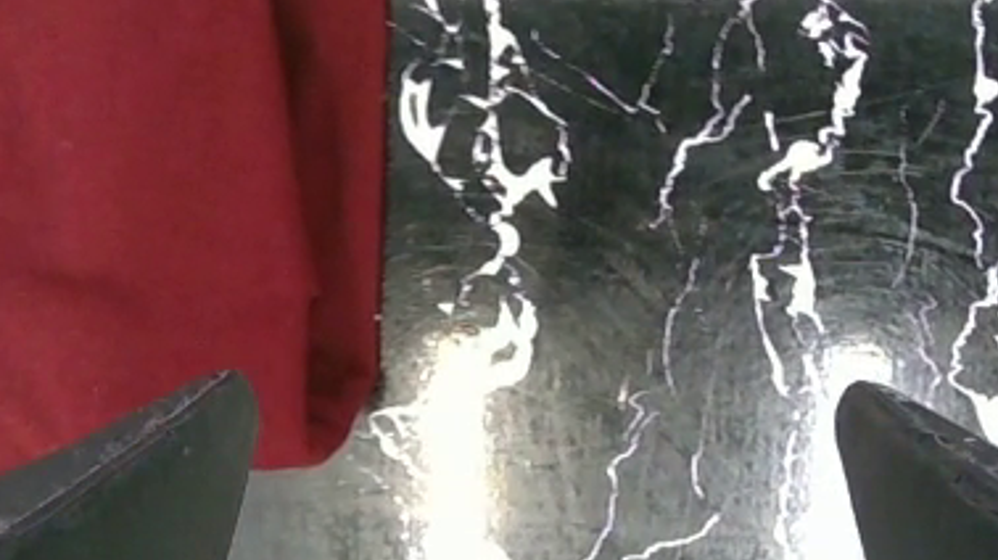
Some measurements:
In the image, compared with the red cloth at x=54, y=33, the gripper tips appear lower.
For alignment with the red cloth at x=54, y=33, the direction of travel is left.
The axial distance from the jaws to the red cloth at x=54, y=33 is 0.157 m.
